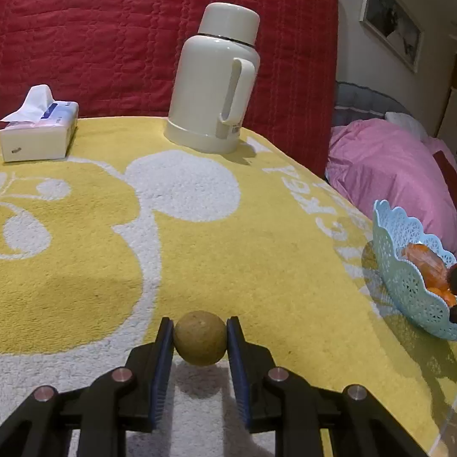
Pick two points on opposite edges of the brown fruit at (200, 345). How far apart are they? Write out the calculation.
Real size ≈ 2.6 cm
Edge pixels: (200, 310), (200, 365)
Apparent size = 365 - 310 = 55 px
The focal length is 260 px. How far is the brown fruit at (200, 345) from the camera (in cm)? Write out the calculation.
Depth = focal length × real size / apparent size = 260 × 2.6 / 55 = 12.3 cm
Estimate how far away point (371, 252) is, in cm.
27.7
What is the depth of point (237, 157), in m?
0.373
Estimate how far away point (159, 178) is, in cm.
28.1
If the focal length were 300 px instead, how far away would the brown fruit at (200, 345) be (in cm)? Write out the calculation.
Depth = focal length × real size / apparent size = 300 × 2.6 / 55 = 14.2 cm
